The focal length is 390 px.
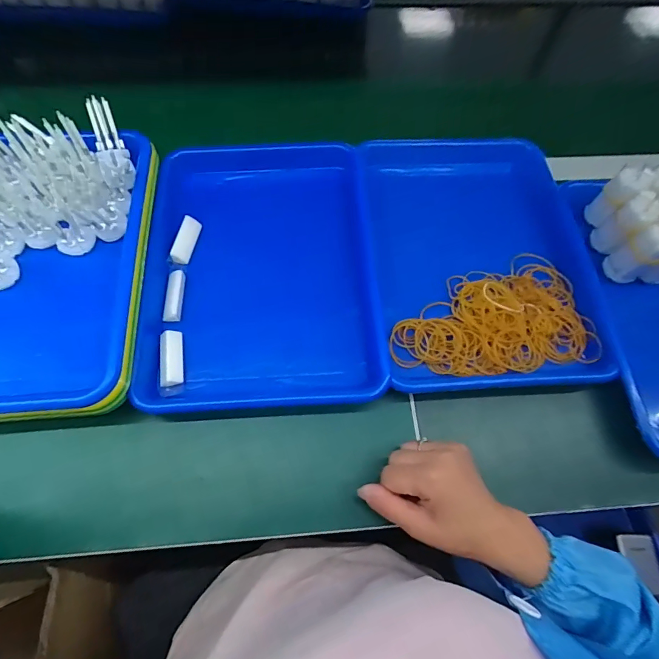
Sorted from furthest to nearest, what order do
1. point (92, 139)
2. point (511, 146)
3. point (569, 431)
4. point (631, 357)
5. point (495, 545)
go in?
point (631, 357), point (511, 146), point (92, 139), point (569, 431), point (495, 545)

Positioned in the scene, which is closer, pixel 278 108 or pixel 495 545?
pixel 495 545

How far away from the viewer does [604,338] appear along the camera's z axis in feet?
1.347

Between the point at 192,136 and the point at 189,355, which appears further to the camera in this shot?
the point at 192,136

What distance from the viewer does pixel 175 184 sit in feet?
1.577

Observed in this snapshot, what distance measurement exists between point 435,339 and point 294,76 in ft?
2.303

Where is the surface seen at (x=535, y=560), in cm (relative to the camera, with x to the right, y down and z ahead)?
(16.4, 18.3, 31.1)

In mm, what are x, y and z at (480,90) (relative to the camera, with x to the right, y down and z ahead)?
(363, -573, 940)

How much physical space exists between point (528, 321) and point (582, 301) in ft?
0.250

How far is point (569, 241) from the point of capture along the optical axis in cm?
46.2

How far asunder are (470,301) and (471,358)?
0.071 meters

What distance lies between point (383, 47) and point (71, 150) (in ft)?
2.007

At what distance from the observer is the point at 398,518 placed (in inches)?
12.57

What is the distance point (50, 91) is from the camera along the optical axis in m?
0.764

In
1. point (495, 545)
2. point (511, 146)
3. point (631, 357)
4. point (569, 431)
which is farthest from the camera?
point (631, 357)

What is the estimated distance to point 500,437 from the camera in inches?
15.63

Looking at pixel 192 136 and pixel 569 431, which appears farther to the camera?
pixel 192 136

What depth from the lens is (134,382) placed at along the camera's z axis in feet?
1.189

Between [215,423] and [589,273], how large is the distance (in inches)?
17.17

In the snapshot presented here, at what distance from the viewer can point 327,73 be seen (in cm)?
80.9

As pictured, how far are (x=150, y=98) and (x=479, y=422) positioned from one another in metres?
0.893

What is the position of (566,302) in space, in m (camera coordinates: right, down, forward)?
(0.268, -0.031, 0.443)

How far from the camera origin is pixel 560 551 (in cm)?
31.9
